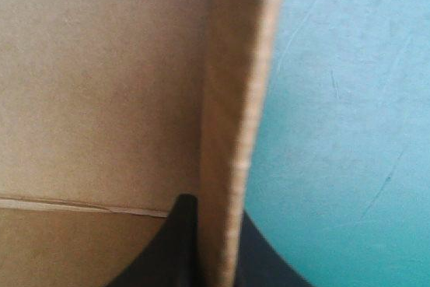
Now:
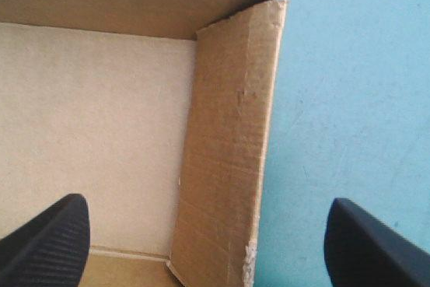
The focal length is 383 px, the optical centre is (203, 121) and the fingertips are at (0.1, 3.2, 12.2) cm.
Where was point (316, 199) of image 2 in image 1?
[346, 126]
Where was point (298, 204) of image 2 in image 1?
[318, 134]
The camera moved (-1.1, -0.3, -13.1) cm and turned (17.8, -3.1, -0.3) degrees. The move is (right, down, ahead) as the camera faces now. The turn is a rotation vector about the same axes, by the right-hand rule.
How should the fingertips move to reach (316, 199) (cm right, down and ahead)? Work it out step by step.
Match in image 1: (346, 126)
Lens distortion: small
Without the rotation = (346, 126) rotated by (-17.8, 3.1, 0.3) degrees = (379, 252)
Parallax in x = 379 − 316 = 63 px
Pixels from centre = 379 − 203 = 176 px
Depth = (focal length × move right − pixels from centre × move ahead) / parallax = (383 × (-1.1) − 176 × (-13.1)) / 63 = (-421.3 − (-2305.6)) / 63 = 1884.3 / 63 = 29.9 cm
Right of the camera ≈ 8.7 cm
Down from the camera ≈ 6.0 cm
Offset = (right, down, depth) − fingertips = (8.7, 6.0, 29.9) − (0.1, 3.2, 12.2) = (8.6, 2.8, 17.7) cm
Would closing now pinch that exact spot? no
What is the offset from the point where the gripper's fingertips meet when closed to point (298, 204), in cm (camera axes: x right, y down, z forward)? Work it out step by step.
Match in image 1: (318, 134)
Lens distortion: small
Without the rotation = (318, 134) rotated by (-17.8, 3.1, 0.3) degrees = (349, 261)
Parallax in y = 261 − 204 = 57 px
Pixels from centre = 261 − 121 = 140 px
Depth = (focal length × move down − pixels from centre × move ahead) / parallax = (383 × (-0.3) − 140 × (-13.1)) / 57 = (-114.9 − (-1834)) / 57 = 1719.1 / 57 = 30.2 cm
Right of the camera = (x − centre x) × depth / focal length = (298 − 203) × 30.2 / 383 = 7.5 cm
Down from the camera = (y − centre y) × depth / focal length = (204 − 121) × 30.2 / 383 = 6.5 cm
Offset = (right, down, depth) − fingertips = (7.5, 6.5, 30.2) − (0.1, 3.2, 12.2) = (7.4, 3.3, 18.0) cm
Would closing now pinch that exact spot? no
